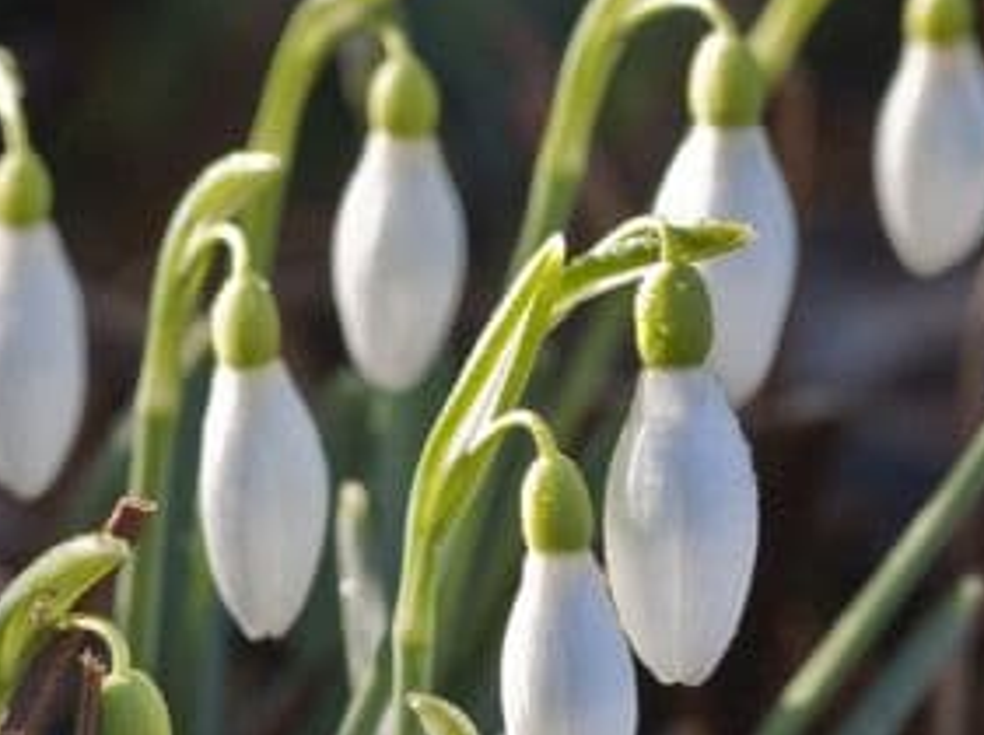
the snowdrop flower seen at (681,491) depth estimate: 35.0 cm
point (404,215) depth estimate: 39.7 cm
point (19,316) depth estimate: 39.7 cm
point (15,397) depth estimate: 39.8 cm
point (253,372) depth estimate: 37.1 cm
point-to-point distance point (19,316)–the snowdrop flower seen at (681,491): 6.7 cm
